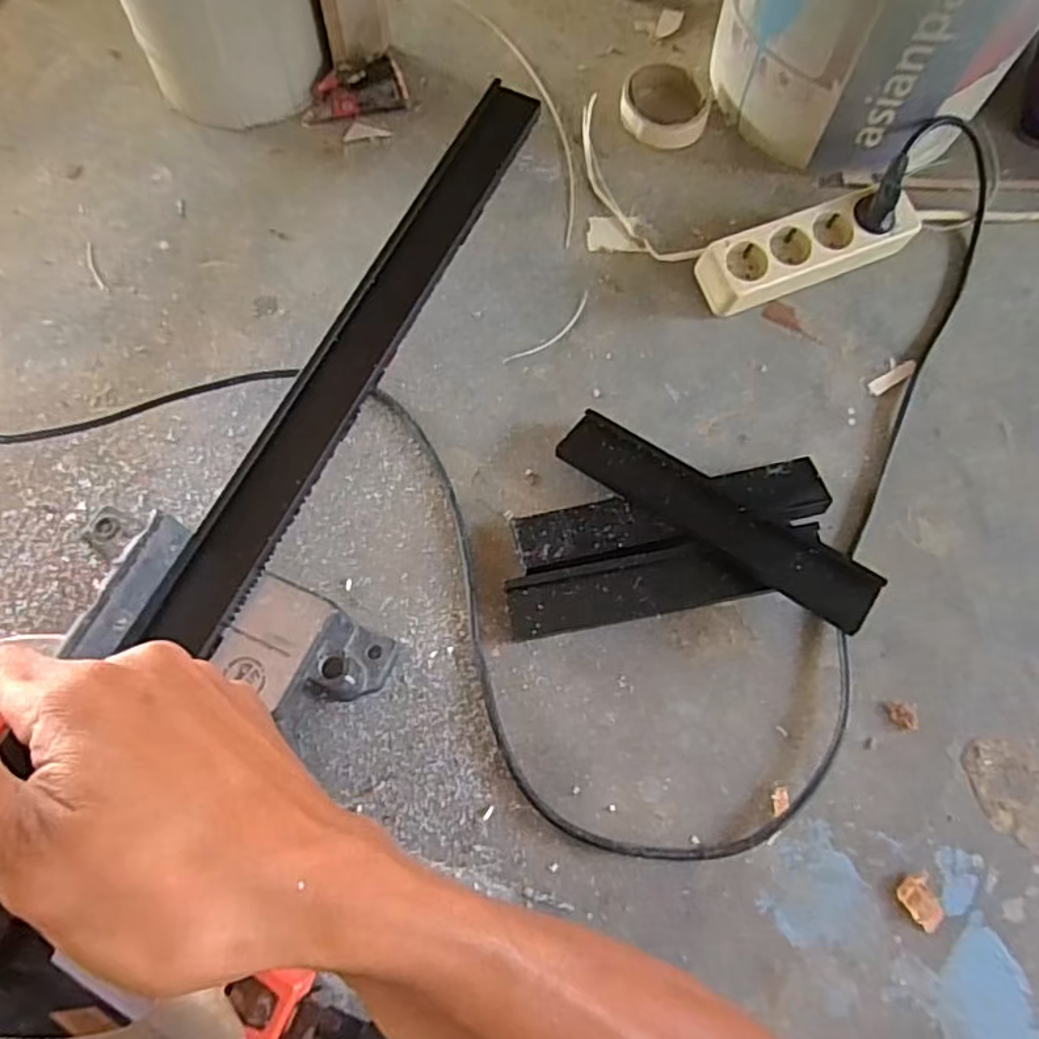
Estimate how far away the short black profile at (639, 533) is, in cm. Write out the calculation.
Endpoints: (516, 545), (825, 485)
Physical span ≈ 25.2 cm
Span in the image = √((825 - 516)² + (545 - 485)²) = 315 px
Focal length ≈ 750 px
Depth = focal length × physical span / span in the image = 750 × 25.2 / 315 = 60.0 cm
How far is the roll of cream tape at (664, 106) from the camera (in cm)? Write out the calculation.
Endpoints: (618, 106), (710, 106)
Physical span ≈ 9.2 cm
Span in the image = 710 - 618 = 92 px
Depth = focal length × physical span / span in the image = 750 × 9.2 / 92 = 75.0 cm
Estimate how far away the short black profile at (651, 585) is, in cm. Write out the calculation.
Endpoints: (511, 637), (761, 585)
Physical span ≈ 19.8 cm
Span in the image = √((761 - 511)² + (637 - 585)²) = 255 px
Depth = focal length × physical span / span in the image = 750 × 19.8 / 255 = 58.2 cm
